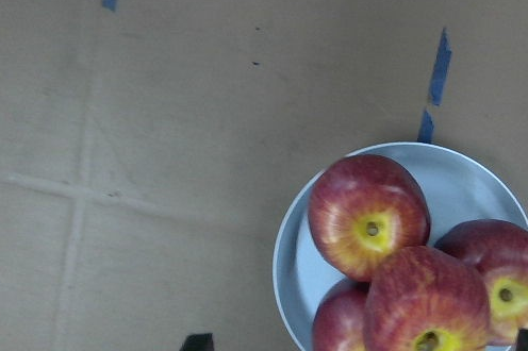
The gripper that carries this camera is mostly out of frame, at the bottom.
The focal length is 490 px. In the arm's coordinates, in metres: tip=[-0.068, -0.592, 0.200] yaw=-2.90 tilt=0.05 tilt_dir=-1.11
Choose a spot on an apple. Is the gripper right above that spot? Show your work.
Apple: at (367, 209)
Where the gripper would land: (351, 254)
Error right in the image ≈ 0.010 m
Error up in the image ≈ 0.026 m
Image right, in the arm's axes = (cos(yaw), sin(yaw)) = (cos(-2.90), sin(-2.90)) = (-0.971, -0.239)
Image up, in the arm's axes = (-sin(yaw), cos(yaw)) = (0.239, -0.971)
Move = error right × image right + error up × image up = 0.010 × (-0.971, -0.239) + 0.026 × (0.239, -0.971) = (-0.003, -0.028) m
Goal = tip + move = (-0.068, -0.592) + (-0.003, -0.028) = (-0.071, -0.620) m
Distance to move = √((-0.003)² + (-0.028)²) = 0.028 m
Lined up (within 0.02 m)? 0.028 ≥ 0.02, so no
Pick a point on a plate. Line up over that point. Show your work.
Plate: at (462, 190)
Where the gripper would land: (351, 254)
Error right in the image ≈ 0.079 m
Error up in the image ≈ 0.029 m
Image right, in the arm's axes = (cos(yaw), sin(yaw)) = (cos(-2.90), sin(-2.90)) = (-0.971, -0.239)
Image up, in the arm's axes = (-sin(yaw), cos(yaw)) = (0.239, -0.971)
Move = error right × image right + error up × image up = 0.079 × (-0.971, -0.239) + 0.029 × (0.239, -0.971) = (-0.070, -0.047) m
Goal = tip + move = (-0.068, -0.592) + (-0.070, -0.047) = (-0.138, -0.639) m
Distance to move = √((-0.070)² + (-0.047)²) = 0.084 m
Lined up already (within 0.02 m)? 0.084 ≥ 0.02, so no
